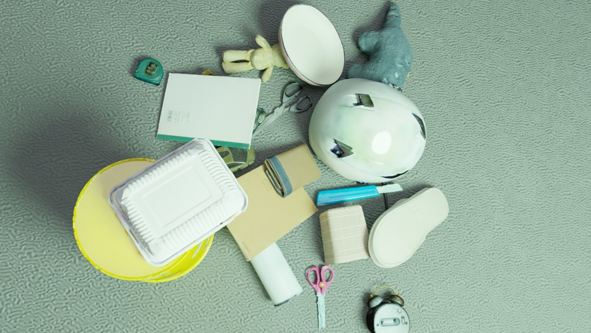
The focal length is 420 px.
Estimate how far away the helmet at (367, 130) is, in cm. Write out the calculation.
Edges: (308, 131), (426, 130)
Physical size parallel to the image plane ≈ 24.6 cm
Apparent size = √((426 − 308)² + (131 − 130)²) = 118 px
Distance from the camera = focal length × physical size ÷ apparent size = 420 × 24.6 ÷ 118 = 87.6 cm
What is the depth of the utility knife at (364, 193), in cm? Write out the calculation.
Edges: (316, 199), (400, 185)
Physical size parallel to the image plane ≈ 19.0 cm
Apparent size = √((400 − 316)² + (199 − 185)²) = 85 px
Distance from the camera = focal length × physical size ÷ apparent size = 420 × 19.0 ÷ 85 = 93.9 cm
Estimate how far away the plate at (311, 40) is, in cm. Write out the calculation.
Edges: (312, 6), (312, 85)
Physical size parallel to the image plane ≈ 17.8 cm
Apparent size = 85 − 6 = 79 px
Distance from the camera = focal length × physical size ÷ apparent size = 420 × 17.8 ÷ 79 = 94.6 cm
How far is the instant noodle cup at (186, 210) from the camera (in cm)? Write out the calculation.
Edges: (127, 234), (229, 169)
Physical size parallel to the image plane ≈ 17.4 cm
Apparent size = √((229 − 127)² + (234 − 169)²) = 121 px
Distance from the camera = focal length × physical size ÷ apparent size = 420 × 17.4 ÷ 121 = 60.4 cm
